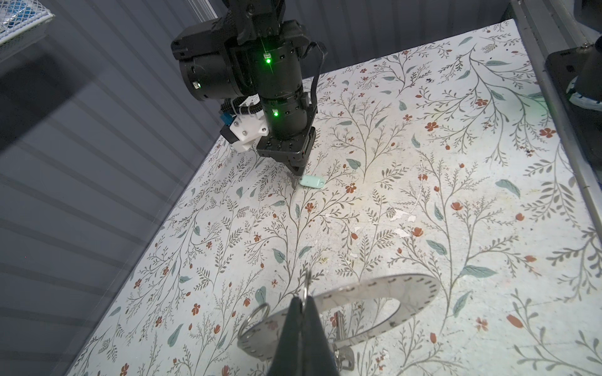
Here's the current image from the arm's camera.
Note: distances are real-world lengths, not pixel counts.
Prompt: Estimate the distance that separates the spot at [185, 166] and the spot at [183, 309].
Response: 15.1 inches.

Prompt: Can you tell how far the spot at [329, 46] is from the camera?
Response: 24.1 inches.

Prompt: So how far away from us is the spot at [418, 119] in this picture?
Response: 14.5 inches.

Prompt: Looking at this photo, is the spot at [552, 83] or the spot at [185, 166] farther from where the picture was taken?
Response: The spot at [185, 166].

Prompt: dist the spot at [543, 271] to the spot at [290, 244]?
Response: 11.2 inches.

Prompt: Camera distance of the spot at [183, 309]?
Response: 14.0 inches.

Prompt: Okay, the spot at [290, 244] versus the spot at [543, 271]: which one's closer to the camera?
Response: The spot at [543, 271].

